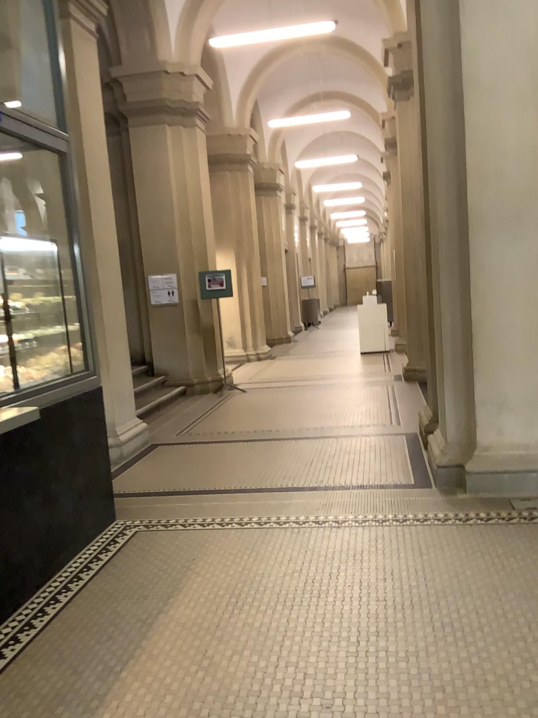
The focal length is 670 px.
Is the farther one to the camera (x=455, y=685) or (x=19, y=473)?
(x=19, y=473)

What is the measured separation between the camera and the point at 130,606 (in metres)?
3.22

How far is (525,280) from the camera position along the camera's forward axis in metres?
4.39

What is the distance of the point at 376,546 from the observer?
12.2 feet

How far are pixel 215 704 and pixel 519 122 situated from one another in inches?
149

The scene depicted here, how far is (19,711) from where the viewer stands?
2.46 metres

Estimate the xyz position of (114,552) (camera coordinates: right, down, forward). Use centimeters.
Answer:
(-91, 114, 393)

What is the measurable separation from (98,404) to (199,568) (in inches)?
56.4

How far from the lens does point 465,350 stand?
4524mm

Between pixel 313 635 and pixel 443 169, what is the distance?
10.3 ft

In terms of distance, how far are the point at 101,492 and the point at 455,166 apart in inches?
125

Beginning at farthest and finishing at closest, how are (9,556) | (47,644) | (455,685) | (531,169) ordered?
1. (531,169)
2. (9,556)
3. (47,644)
4. (455,685)

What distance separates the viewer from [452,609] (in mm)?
2933

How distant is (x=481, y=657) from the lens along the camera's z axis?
8.36ft

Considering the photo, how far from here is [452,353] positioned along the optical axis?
15.0 ft

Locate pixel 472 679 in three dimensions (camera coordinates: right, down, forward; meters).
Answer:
(0.74, 1.17, 2.41)

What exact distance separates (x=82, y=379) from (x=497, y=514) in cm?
272

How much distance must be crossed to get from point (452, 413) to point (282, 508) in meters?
1.35

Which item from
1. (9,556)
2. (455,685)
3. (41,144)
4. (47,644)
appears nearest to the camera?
(455,685)

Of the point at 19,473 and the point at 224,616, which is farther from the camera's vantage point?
the point at 19,473

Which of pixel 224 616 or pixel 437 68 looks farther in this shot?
pixel 437 68

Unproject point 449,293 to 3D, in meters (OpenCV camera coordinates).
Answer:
(1.22, -0.44, 4.51)

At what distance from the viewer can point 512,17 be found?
13.9 feet
